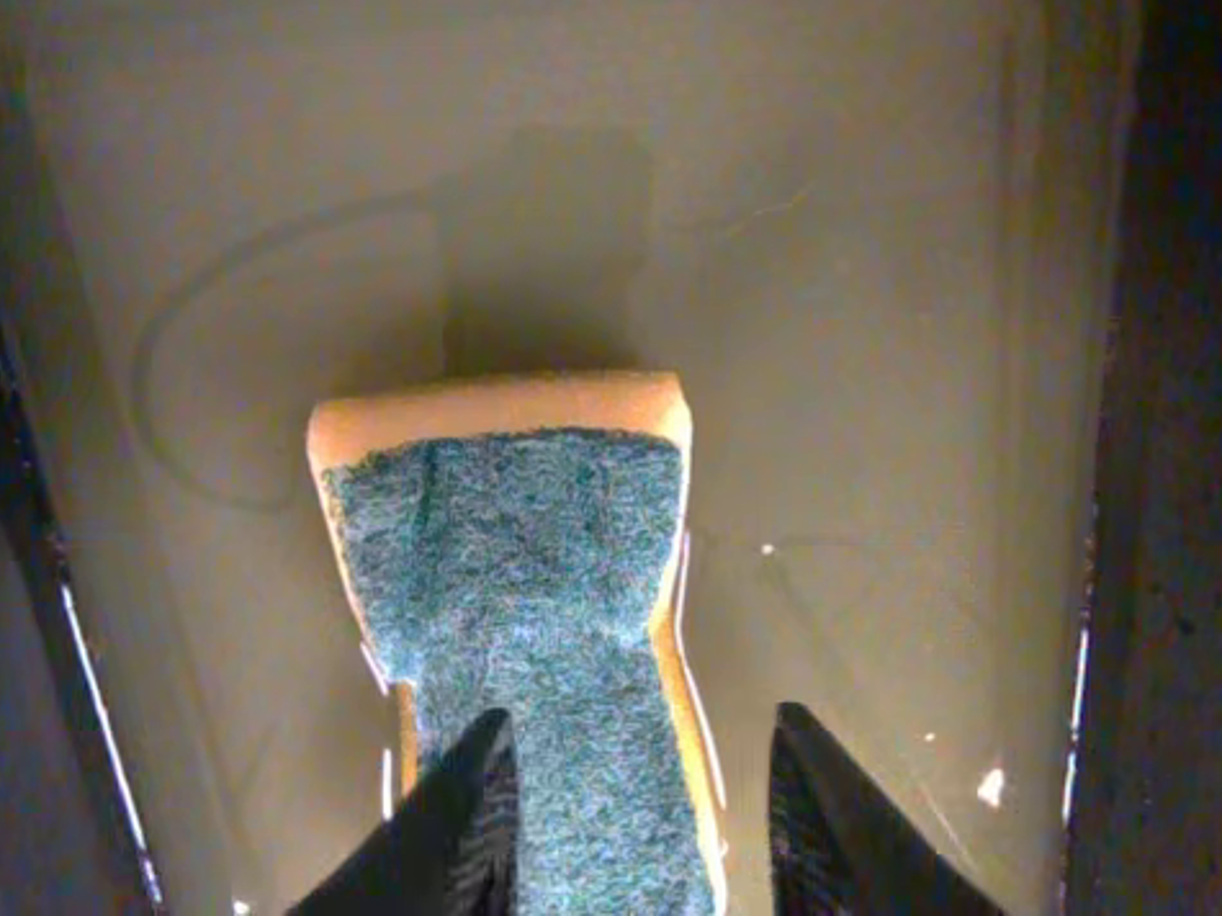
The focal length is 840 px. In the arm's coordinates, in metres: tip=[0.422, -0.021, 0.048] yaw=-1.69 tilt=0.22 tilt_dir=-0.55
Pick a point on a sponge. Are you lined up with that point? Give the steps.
Sponge: at (523, 557)
Spot straight below the gripper: (626, 639)
Gap right in the picture ≈ -0.014 m
Gap up in the picture ≈ 0.014 m
Picture right, in the arm's axes = (cos(yaw), sin(yaw)) = (cos(-1.69), sin(-1.69)) = (-0.119, -0.993)
Picture up, in the arm's axes = (-sin(yaw), cos(yaw)) = (0.993, -0.119)
Move = gap right × picture right + gap up × picture up = -0.014 × (-0.119, -0.993) + 0.014 × (0.993, -0.119) = (0.016, 0.012) m
New position = tip + move = (0.422, -0.021) + (0.016, 0.012) = (0.438, -0.009) m
Distance to move = √(0.016² + 0.012²) = 0.02000 m
Lined up (within 0.02 m)? 0.02000 ≥ 0.02, so no
